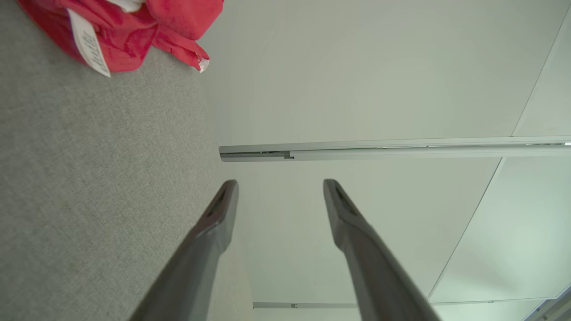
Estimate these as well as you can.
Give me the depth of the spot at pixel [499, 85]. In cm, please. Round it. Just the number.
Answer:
59
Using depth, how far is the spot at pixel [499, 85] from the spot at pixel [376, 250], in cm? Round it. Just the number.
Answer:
80
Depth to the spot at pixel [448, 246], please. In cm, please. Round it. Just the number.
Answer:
92
